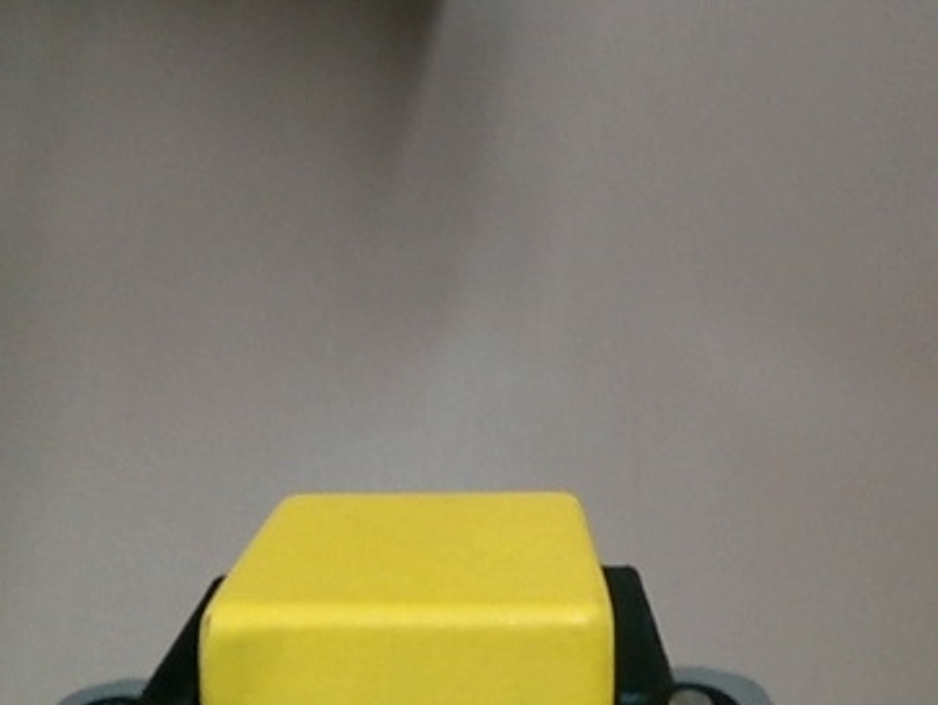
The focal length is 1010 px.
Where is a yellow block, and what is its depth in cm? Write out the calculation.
Location: (408, 657)
Opposite edges: (203, 685), (613, 680)
Apparent size = √((613 − 203)² + (685 − 680)²) = 410 px
Physical size ≈ 4.9 cm
Depth = focal length × physical size ÷ apparent size = 1010 × 4.9 ÷ 410 = 12.1 cm
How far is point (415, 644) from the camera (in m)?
0.121
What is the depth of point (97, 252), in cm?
42.1
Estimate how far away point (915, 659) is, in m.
0.447
